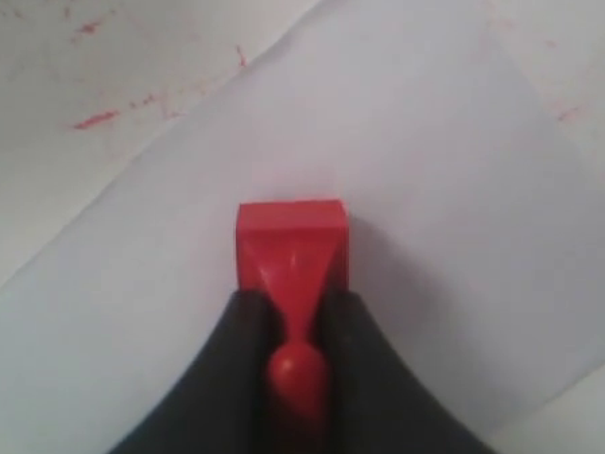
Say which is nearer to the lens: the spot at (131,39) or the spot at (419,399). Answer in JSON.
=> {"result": "spot at (419,399)"}
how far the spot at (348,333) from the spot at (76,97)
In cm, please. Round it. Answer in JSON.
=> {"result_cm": 7}
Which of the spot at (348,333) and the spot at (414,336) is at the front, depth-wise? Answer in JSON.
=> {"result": "spot at (348,333)"}
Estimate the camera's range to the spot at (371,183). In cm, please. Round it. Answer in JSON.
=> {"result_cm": 14}
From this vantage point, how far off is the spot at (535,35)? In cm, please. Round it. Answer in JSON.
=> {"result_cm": 13}
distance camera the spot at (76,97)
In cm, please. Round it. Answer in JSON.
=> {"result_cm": 13}
